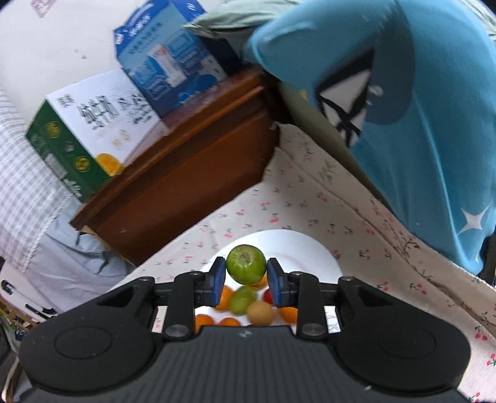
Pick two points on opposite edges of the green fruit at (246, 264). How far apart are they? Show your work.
Physical span: about 2.5 cm
Endpoints: (246, 244), (246, 284)
Span in pixels = 284 - 244 = 40 px
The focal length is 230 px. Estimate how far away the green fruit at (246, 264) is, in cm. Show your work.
Depth = focal length * physical span / span in pixels = 230 * 2.5 / 40 = 14.4 cm
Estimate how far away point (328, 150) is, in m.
0.236
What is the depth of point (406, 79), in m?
0.069
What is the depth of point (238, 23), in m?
0.305
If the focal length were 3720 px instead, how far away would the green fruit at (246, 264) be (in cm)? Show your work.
Depth = focal length * physical span / span in pixels = 3720 * 2.5 / 40 = 232.5 cm
